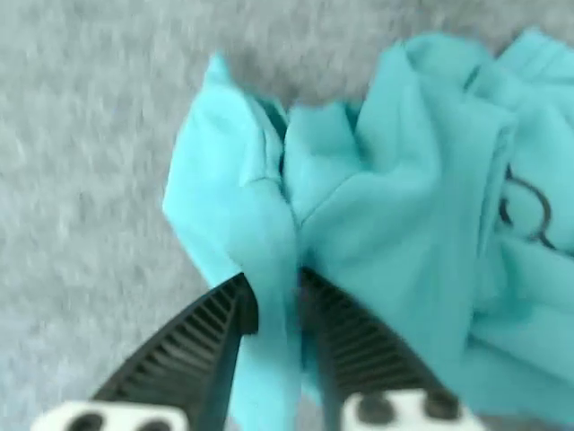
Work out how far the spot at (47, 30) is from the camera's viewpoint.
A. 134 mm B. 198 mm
B
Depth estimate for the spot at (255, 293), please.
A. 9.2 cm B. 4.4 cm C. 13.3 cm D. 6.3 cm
C
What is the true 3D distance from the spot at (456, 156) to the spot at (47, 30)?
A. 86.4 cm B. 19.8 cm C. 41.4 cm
B
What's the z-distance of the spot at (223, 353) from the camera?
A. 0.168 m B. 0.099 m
B
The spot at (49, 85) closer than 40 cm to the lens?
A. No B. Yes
B
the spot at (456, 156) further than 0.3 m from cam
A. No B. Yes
A
